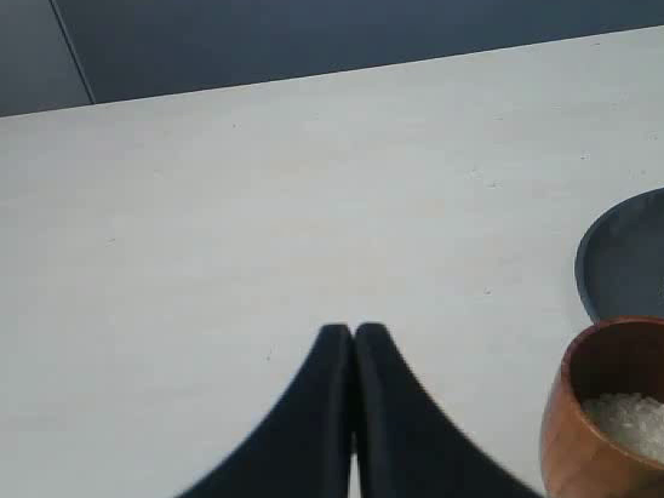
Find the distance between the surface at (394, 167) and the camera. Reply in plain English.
The surface at (394, 167) sits about 49.7 cm away.
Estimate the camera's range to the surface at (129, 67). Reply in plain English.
Close to 89.1 cm.
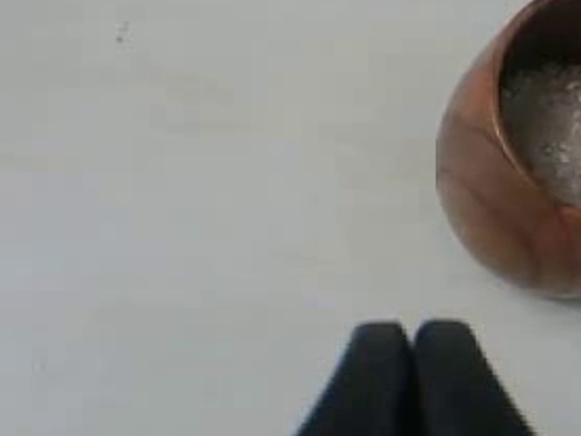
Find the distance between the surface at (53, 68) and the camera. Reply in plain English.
The surface at (53, 68) sits about 32.3 cm away.
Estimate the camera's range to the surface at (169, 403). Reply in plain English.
Close to 29.6 cm.
